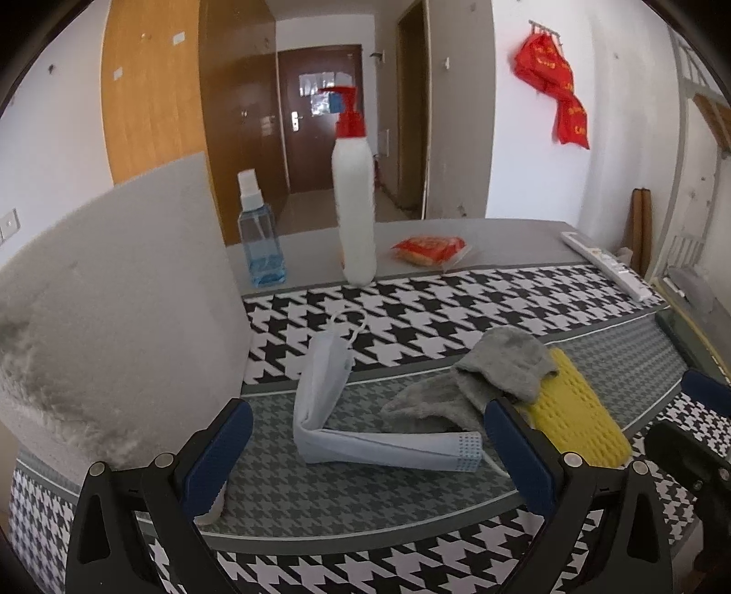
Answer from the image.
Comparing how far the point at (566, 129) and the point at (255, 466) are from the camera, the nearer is the point at (255, 466).
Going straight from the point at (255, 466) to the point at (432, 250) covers 0.27 m.
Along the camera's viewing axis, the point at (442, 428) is 0.14 m out.
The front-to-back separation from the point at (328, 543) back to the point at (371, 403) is 0.07 m.
